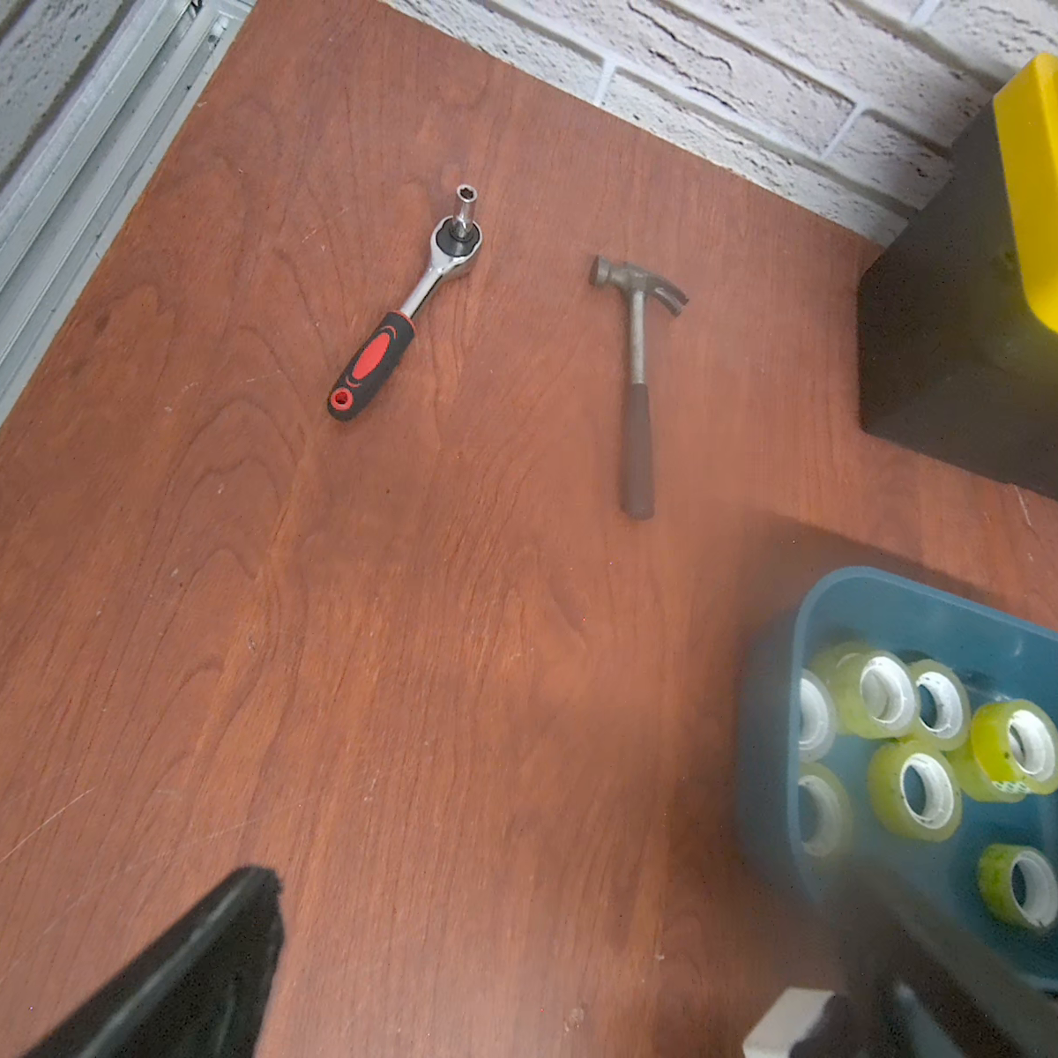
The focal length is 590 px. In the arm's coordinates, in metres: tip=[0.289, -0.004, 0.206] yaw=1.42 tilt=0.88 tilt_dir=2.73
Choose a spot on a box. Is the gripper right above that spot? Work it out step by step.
Box: at (945, 606)
Where the gripper would land: (436, 820)
Gap right in the picture ≈ 0.260 m
Gap up in the picture ≈ 0.097 m
Picture right, in the arm's axes = (cos(yaw), sin(yaw)) = (cos(1.42), sin(1.42)) = (0.150, 0.989)
Picture up, in the arm's axes = (-sin(yaw), cos(yaw)) = (-0.989, 0.150)
Move = gap right * picture right + gap up * picture up = 0.260 * (0.150, 0.989) + 0.097 * (-0.989, 0.150) = (-0.057, 0.272) m
New position = tip + move = (0.289, -0.004) + (-0.057, 0.272) = (0.232, 0.268) m
Length of the move = sqrt((-0.057)^2 + 0.272^2) = 0.278 m
Lined up (within 0.02 m)? 0.278 >= 0.02, so no
